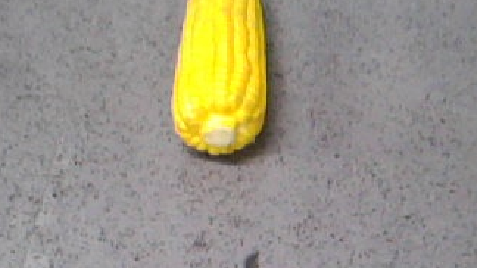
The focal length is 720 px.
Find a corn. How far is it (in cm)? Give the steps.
Location: (220, 90)
Endpoints: (178, 50), (264, 50)
Apparent size = 264 − 178 = 86 px
True size ≈ 4.7 cm
Distance from the camera = focal length × true size ÷ apparent size = 720 × 4.7 ÷ 86 = 39.3 cm
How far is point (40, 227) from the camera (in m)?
0.37
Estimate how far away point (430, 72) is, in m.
0.44
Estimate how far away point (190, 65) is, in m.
0.39
